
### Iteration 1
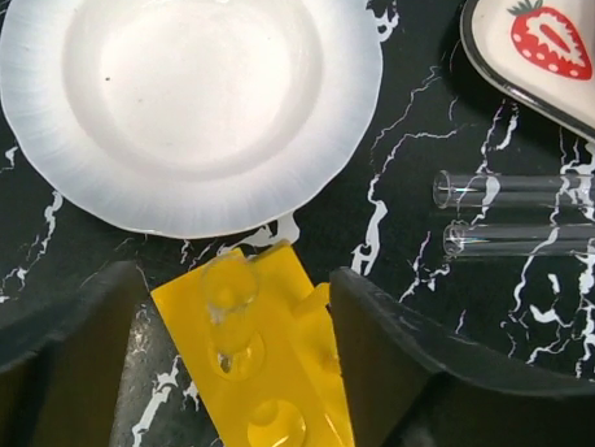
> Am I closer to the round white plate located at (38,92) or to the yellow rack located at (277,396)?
yellow rack

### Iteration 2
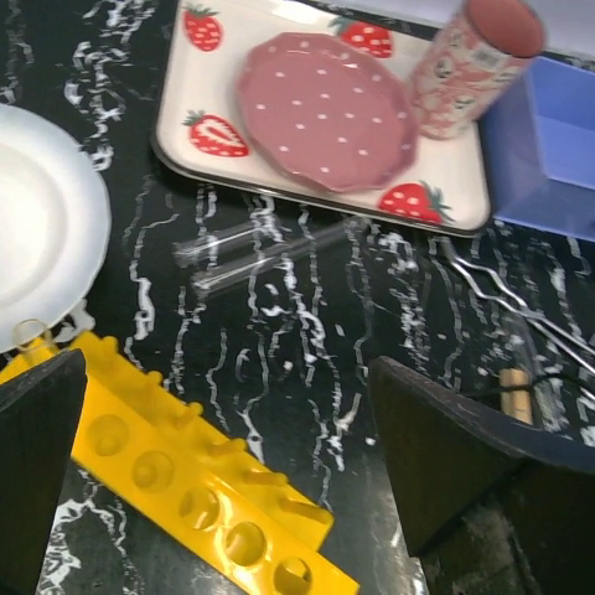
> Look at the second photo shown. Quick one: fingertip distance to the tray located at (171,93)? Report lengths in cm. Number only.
38.2
